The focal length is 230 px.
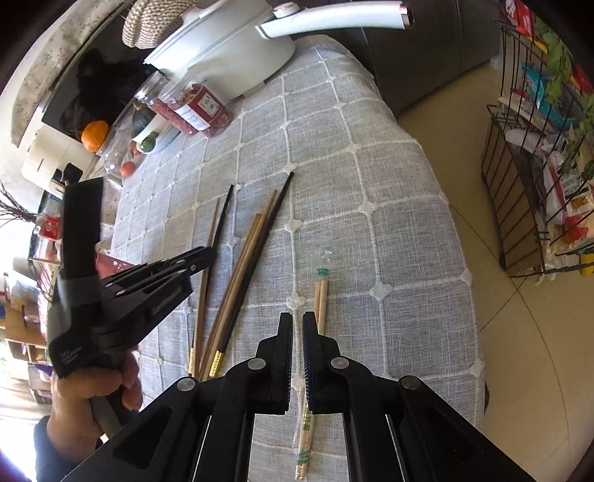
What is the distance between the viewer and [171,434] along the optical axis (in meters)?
0.041

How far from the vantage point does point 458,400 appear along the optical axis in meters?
0.112

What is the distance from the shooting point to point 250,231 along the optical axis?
22.4cm

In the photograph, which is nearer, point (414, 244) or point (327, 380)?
point (327, 380)

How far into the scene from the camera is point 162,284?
0.123 meters

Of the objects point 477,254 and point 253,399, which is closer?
point 253,399

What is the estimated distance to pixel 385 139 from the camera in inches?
7.42

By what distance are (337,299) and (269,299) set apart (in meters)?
0.063

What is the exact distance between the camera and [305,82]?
0.254 meters

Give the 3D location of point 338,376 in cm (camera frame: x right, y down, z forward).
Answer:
(1.4, 4.0, 7.1)

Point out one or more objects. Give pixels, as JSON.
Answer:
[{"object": "wire rack", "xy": [519, 185]}, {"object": "white pot", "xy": [222, 56]}]

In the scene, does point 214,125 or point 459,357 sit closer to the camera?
point 459,357

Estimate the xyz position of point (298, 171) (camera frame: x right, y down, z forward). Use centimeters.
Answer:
(0.0, -9.3, 22.3)

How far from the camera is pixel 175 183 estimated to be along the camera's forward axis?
1.058 feet

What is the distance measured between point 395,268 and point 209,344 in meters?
0.193

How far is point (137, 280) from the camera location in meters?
0.165

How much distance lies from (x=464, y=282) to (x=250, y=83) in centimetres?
38.5

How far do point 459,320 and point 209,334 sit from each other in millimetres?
229
